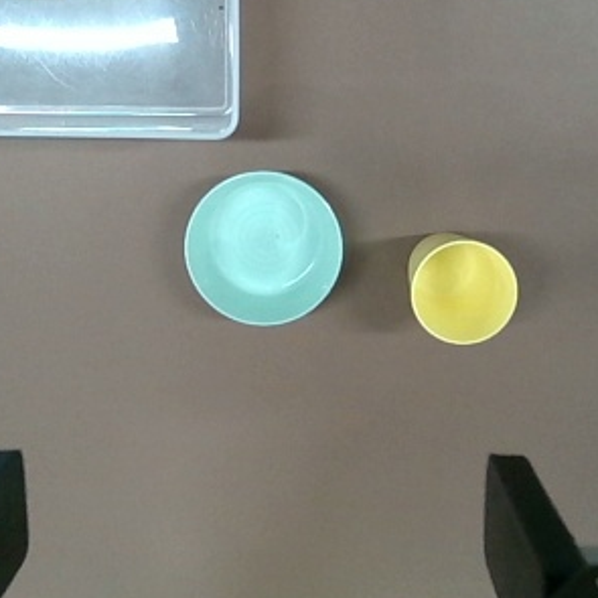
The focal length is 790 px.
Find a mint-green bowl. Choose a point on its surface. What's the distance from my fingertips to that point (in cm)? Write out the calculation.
Where the fingertips would meet: at (255, 502), depth ≈ 16.4 cm
Mint-green bowl: at (264, 238), depth ≈ 63.7 cm
Forward = object depth − fingertip depth = 63.7 − 16.4 = 47.3 cm
Right of the fingertips ≈ -2.2 cm
Down from the fingertips ≈ -3.6 cm
Straight-line distance = √(forward² + right² + down²) = √(47.3² + (-2.2)² + (-3.6)²) = 47.5 cm
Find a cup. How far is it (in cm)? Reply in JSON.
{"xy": [463, 278], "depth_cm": 62.1}
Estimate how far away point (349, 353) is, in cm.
65.6
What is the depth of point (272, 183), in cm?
62.2
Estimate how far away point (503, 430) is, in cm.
66.8
